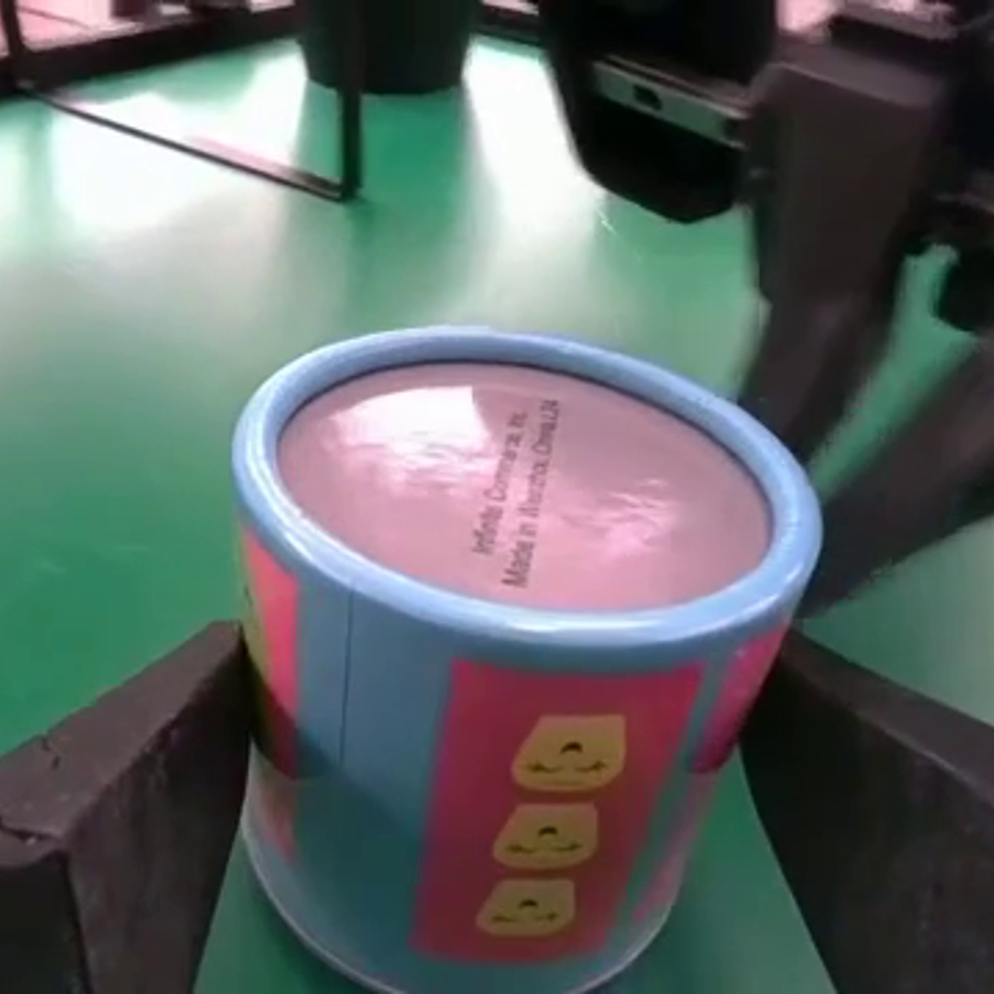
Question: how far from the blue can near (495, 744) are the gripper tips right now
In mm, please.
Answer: about 32 mm

